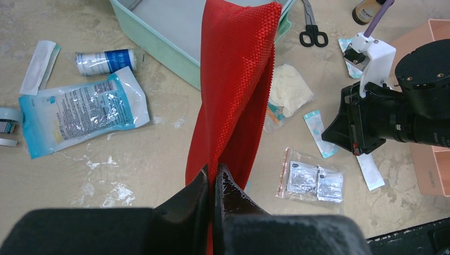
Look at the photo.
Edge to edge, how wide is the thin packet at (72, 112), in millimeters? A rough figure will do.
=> About 82 mm
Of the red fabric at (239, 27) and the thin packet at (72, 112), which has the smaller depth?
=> The red fabric
